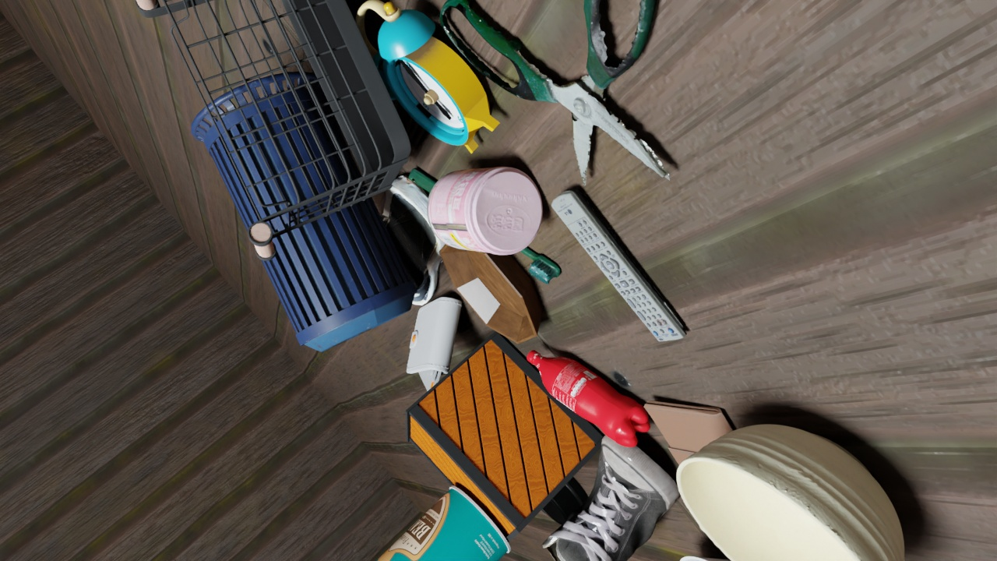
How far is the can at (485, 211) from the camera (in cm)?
56.7
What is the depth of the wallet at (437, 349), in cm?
87.2
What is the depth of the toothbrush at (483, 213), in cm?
65.3
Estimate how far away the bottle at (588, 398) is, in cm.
68.6
